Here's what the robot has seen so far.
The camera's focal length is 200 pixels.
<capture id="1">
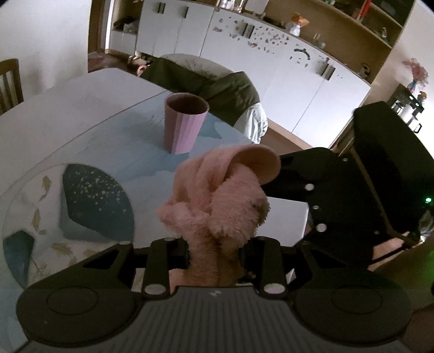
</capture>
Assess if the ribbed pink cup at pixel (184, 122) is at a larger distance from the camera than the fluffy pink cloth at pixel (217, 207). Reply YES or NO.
YES
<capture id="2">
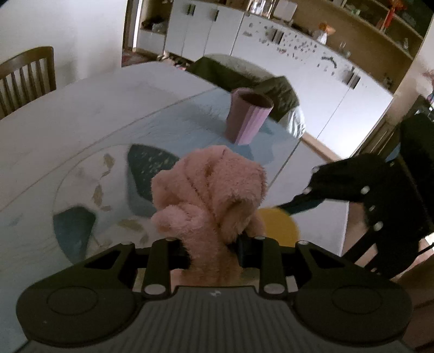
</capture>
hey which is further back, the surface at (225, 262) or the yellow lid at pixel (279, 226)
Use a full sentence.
Ranking the surface at (225, 262) and the yellow lid at pixel (279, 226) by depth, the farther comes out as the yellow lid at pixel (279, 226).
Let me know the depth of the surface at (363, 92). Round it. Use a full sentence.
The distance from the camera to the surface at (363, 92) is 54 inches.
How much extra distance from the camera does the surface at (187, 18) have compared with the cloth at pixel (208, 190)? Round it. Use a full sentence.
The depth gap between the cloth at pixel (208, 190) and the farther surface at (187, 18) is 67 inches.
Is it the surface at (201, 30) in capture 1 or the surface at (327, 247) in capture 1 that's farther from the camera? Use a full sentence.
Comparing how far the surface at (201, 30) in capture 1 and the surface at (327, 247) in capture 1 are from the camera, the farther is the surface at (201, 30) in capture 1.
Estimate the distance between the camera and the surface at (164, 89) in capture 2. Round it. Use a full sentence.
The image puts the surface at (164, 89) in capture 2 at a depth of 20 inches.
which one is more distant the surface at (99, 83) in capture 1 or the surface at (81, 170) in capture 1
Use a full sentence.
Looking at the surface at (99, 83) in capture 1 and the surface at (81, 170) in capture 1, the one further back is the surface at (99, 83) in capture 1.
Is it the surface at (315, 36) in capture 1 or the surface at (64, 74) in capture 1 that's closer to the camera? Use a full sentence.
For the surface at (315, 36) in capture 1 versus the surface at (64, 74) in capture 1, closer to the camera is the surface at (64, 74) in capture 1.
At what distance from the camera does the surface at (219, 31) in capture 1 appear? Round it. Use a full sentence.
The image puts the surface at (219, 31) in capture 1 at a depth of 64 inches.
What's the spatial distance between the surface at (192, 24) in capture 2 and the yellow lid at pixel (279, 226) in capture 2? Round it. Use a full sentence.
The 3D distance between the surface at (192, 24) in capture 2 and the yellow lid at pixel (279, 226) in capture 2 comes to 100 inches.
